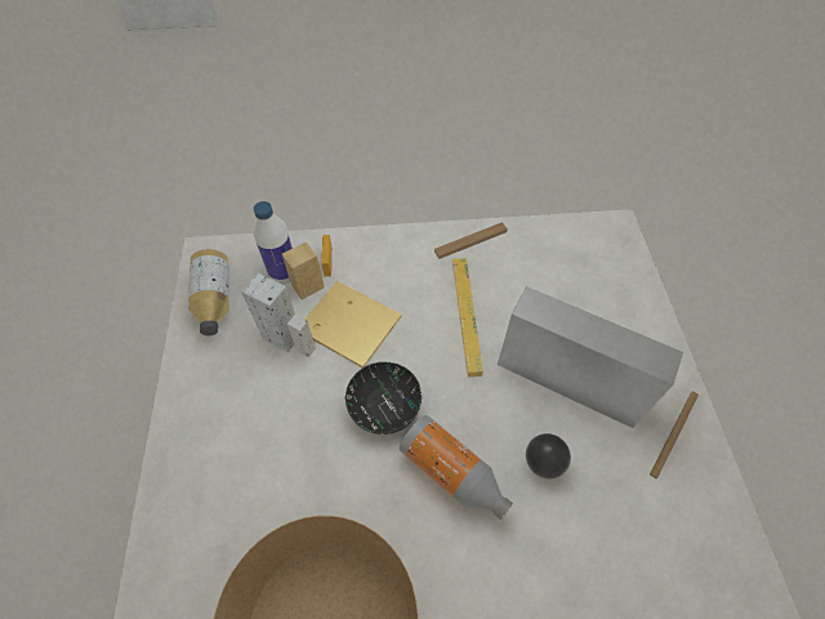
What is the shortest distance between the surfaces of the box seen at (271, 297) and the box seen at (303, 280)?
~0.061 m
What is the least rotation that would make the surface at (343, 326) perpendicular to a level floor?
~90 degrees
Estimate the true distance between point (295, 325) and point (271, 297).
~0.067 m
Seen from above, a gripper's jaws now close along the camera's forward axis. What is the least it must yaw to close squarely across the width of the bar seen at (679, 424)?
~53 degrees
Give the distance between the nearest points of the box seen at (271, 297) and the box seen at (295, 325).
~0.011 m
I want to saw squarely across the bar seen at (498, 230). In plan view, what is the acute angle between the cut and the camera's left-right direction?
~63 degrees
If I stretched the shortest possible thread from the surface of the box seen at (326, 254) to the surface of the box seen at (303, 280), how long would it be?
~0.013 m
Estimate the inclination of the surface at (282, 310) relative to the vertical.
~0 degrees
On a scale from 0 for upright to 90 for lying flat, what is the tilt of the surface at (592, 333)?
~90 degrees
